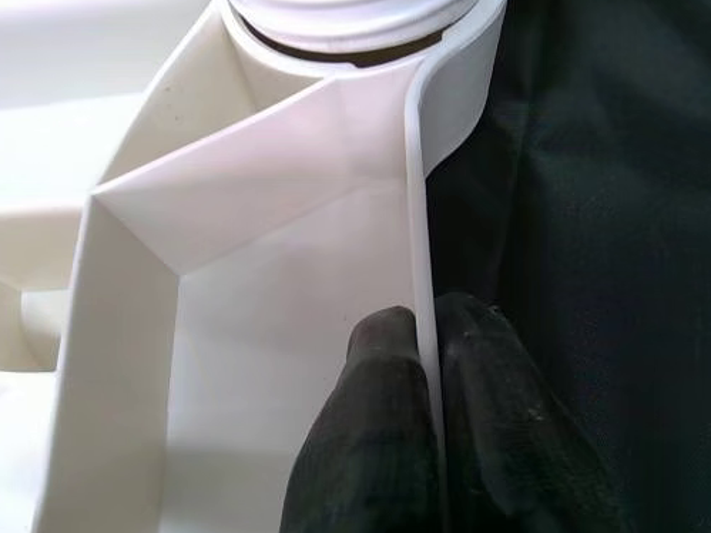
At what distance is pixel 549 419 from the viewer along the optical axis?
0.204 feet

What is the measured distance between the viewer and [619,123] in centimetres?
13.9

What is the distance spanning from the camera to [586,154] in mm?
136

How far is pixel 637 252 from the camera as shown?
127 millimetres

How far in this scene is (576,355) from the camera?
0.118 meters

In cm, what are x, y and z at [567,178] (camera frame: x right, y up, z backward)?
(4.9, 2.0, -13.3)

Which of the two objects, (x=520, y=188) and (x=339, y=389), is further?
(x=520, y=188)

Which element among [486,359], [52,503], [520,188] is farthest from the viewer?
[520,188]

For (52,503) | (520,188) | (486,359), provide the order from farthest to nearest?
(520,188) > (52,503) > (486,359)

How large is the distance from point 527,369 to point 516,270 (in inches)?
2.29

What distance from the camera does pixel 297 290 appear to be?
0.141 meters

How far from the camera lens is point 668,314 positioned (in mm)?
121

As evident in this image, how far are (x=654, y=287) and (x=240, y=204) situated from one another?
0.306 feet

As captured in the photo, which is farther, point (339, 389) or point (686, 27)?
point (686, 27)

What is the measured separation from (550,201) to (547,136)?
17mm

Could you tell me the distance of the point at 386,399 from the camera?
6.6 centimetres

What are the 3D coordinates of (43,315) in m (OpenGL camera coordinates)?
(-0.084, -0.013, -0.159)

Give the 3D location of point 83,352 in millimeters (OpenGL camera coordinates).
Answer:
(-52, -17, -114)

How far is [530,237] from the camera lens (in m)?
0.128

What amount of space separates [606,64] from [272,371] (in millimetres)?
112

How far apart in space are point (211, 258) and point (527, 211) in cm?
7.7

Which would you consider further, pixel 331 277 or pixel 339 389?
pixel 331 277

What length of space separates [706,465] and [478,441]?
0.072m
